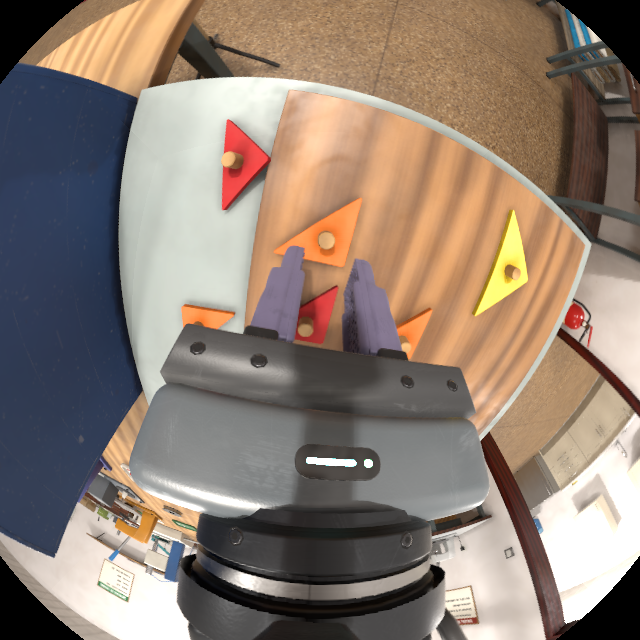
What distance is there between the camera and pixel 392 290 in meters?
0.199

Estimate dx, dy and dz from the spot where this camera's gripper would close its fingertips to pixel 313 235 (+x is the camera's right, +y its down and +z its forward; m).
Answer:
(-0.008, -0.032, 0.021)

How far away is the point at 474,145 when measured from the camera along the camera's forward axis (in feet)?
0.465

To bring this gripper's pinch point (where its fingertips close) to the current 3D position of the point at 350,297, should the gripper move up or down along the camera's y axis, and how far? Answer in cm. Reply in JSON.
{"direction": "down", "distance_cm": 1.8}

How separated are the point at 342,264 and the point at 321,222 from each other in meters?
0.037

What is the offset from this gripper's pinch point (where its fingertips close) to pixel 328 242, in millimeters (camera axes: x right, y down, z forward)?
(2, -23, 10)

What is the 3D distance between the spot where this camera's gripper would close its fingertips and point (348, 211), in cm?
5.4

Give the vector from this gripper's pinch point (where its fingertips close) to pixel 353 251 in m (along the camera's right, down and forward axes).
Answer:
(0.023, -0.023, 0.033)

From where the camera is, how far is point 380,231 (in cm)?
17.6

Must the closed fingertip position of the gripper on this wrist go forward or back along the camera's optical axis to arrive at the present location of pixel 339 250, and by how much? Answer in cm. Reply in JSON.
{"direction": "forward", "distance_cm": 2.7}

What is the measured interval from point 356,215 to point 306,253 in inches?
1.88

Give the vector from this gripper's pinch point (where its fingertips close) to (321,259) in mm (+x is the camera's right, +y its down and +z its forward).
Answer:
(-2, -16, 30)

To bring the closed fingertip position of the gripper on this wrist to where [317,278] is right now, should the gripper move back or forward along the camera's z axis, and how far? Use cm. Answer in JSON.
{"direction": "forward", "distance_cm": 4.3}

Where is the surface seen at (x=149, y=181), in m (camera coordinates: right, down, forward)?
(-0.155, -0.126, 0.153)

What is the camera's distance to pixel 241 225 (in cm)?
17.9

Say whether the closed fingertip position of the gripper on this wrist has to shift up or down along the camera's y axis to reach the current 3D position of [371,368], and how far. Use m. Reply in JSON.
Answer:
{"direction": "down", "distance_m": 0.045}

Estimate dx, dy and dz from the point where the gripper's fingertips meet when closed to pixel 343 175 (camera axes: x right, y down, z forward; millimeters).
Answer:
(14, -77, 5)

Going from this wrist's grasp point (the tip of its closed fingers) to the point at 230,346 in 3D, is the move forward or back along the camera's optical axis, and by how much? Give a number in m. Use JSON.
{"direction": "back", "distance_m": 0.087}

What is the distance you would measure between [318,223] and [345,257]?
0.033 metres

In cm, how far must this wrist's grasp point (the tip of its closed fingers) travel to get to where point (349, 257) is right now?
4.5
